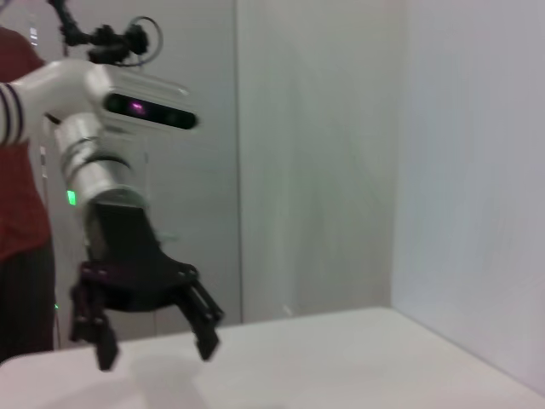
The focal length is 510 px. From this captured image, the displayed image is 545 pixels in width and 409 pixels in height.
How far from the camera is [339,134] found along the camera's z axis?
130.1 centimetres

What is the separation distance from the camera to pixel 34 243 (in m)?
1.227

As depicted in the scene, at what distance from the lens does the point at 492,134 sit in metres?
0.642

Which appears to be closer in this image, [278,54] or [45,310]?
[45,310]

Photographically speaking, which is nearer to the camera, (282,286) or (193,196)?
(282,286)

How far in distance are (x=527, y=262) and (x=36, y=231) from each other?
1.063 metres

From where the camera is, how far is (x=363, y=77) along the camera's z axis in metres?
1.190

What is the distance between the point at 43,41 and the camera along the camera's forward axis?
5.621 ft

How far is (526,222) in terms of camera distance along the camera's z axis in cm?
59.6

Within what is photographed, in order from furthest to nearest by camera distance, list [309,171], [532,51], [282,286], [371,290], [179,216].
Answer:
[179,216] → [282,286] → [309,171] → [371,290] → [532,51]

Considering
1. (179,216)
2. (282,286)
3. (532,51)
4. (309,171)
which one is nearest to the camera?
(532,51)

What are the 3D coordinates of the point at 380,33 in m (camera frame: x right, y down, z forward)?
(0.220, -0.372, 1.121)

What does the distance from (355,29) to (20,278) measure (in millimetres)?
977

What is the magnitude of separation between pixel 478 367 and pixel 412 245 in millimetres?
208

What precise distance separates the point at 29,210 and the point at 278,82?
0.822 metres

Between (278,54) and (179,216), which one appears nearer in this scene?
(278,54)

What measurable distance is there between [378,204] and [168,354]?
0.643 meters

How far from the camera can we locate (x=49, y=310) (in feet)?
4.276

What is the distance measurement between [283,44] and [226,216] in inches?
28.36

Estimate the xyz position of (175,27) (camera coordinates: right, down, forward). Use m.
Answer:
(-0.359, -0.625, 1.821)

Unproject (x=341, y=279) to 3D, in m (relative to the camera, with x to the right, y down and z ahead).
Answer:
(0.163, 0.189, 1.333)

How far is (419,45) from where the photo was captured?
77.5 cm

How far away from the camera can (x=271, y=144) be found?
1715mm
